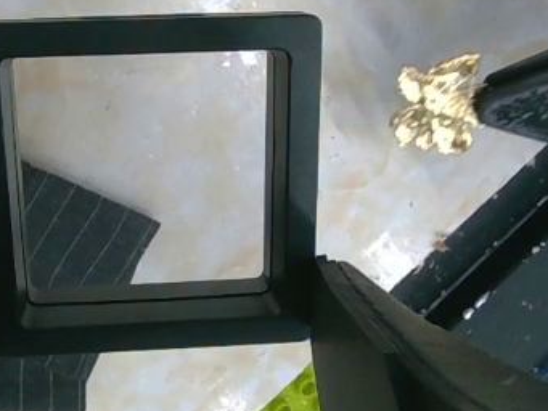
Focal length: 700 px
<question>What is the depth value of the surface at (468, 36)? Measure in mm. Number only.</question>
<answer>313</answer>
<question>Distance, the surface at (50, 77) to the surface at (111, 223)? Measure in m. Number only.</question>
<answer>0.058</answer>
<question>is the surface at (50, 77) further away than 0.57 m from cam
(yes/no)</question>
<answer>No</answer>
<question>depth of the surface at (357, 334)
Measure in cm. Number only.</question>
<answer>12.0</answer>
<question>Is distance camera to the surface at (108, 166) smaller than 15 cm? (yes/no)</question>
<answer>No</answer>
